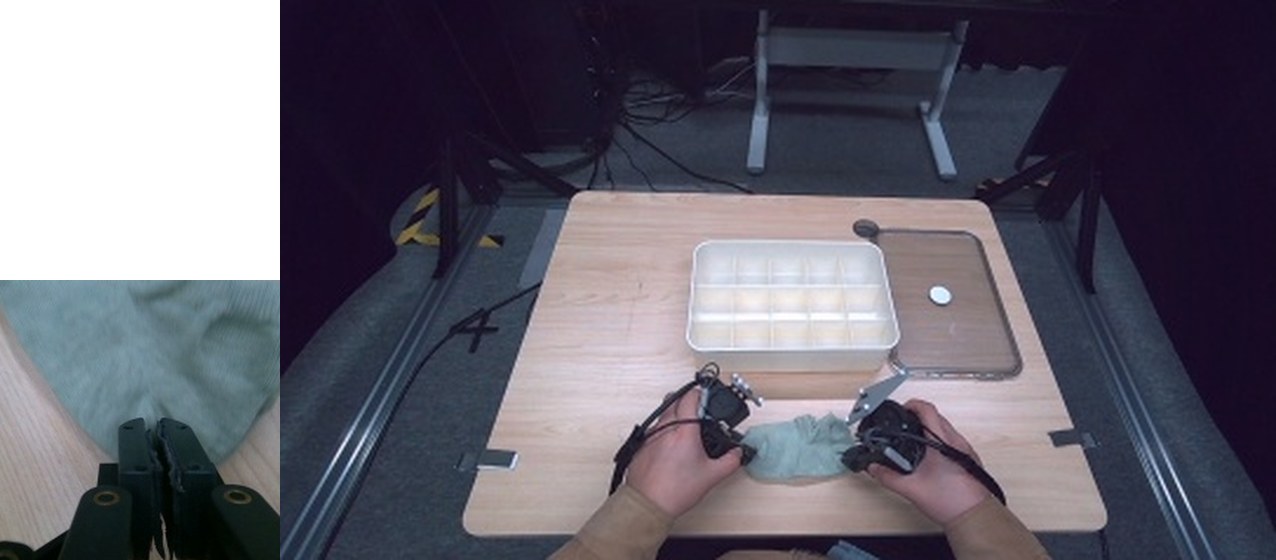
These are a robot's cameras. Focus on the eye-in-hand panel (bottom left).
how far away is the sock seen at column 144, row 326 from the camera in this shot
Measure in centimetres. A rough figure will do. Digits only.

11

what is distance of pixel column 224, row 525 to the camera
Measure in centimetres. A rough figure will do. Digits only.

6

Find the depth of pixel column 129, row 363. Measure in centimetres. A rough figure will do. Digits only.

11

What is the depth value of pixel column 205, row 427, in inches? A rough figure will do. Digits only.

4

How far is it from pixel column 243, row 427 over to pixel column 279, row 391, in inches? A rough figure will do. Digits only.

1

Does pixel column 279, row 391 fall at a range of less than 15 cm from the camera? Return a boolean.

true

